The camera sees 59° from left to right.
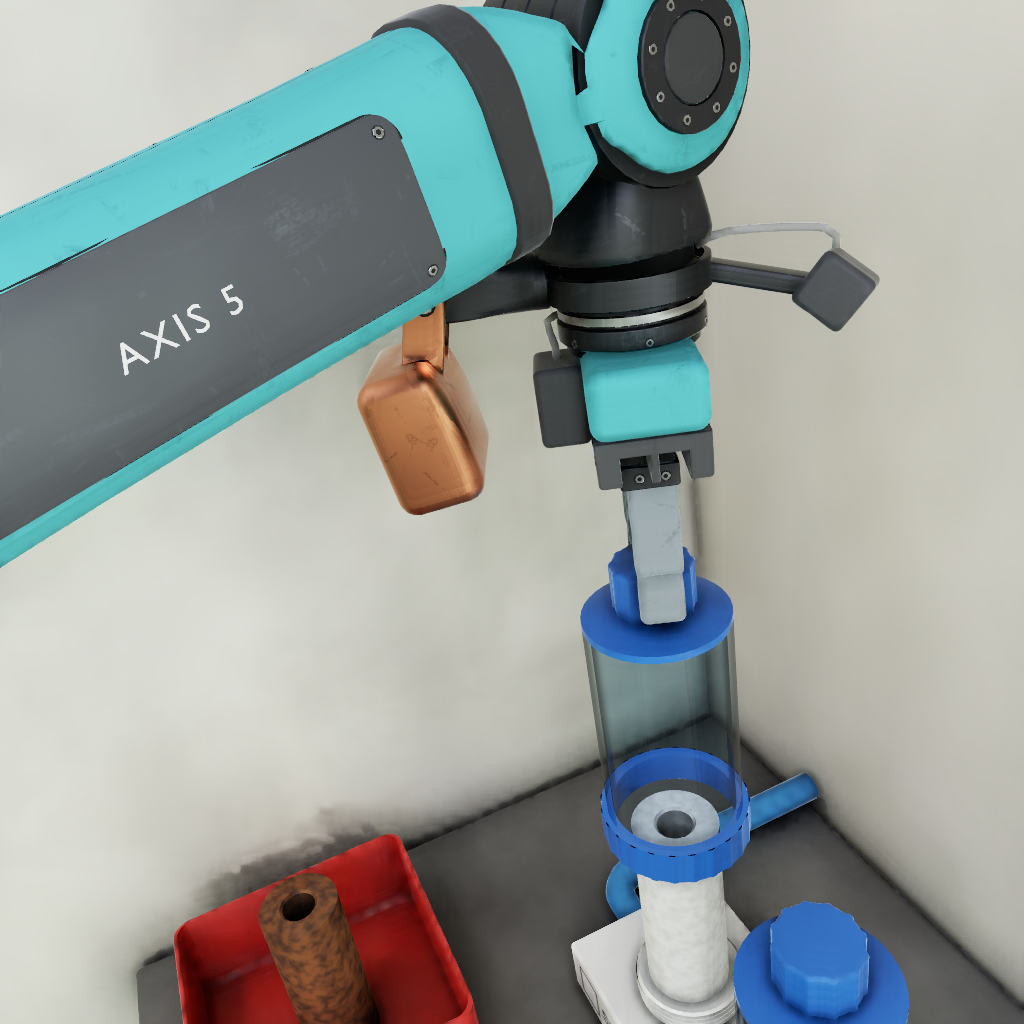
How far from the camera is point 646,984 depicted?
1.865ft

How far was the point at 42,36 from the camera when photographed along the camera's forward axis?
478mm

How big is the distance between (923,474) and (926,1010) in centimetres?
35.0

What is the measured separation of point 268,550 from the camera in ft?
2.078

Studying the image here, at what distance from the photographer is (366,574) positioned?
671 mm

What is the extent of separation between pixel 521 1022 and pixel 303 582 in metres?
0.337

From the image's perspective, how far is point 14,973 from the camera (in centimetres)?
67.6

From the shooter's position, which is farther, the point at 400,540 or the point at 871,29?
the point at 400,540

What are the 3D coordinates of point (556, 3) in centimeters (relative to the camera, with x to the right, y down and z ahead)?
(1.5, -17.2, 30.7)

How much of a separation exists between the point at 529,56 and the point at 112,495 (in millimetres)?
187

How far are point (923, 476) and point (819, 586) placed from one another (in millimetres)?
146

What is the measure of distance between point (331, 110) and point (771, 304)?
0.398 meters

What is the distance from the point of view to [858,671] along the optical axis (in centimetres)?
63.1

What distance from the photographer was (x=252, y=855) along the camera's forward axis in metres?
0.722

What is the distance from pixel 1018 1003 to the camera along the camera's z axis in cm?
58.2

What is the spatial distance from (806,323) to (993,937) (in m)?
0.412

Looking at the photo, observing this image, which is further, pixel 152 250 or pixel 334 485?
pixel 334 485

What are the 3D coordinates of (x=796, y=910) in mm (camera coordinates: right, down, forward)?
(130, 183, 416)

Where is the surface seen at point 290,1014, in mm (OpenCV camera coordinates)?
(-157, 357, 645)

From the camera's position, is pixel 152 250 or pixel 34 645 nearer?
pixel 152 250

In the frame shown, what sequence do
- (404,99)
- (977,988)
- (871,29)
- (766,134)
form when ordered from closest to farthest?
(404,99)
(871,29)
(766,134)
(977,988)

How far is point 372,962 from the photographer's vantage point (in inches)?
26.48

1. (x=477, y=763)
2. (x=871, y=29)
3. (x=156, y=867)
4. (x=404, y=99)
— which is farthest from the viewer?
(x=477, y=763)
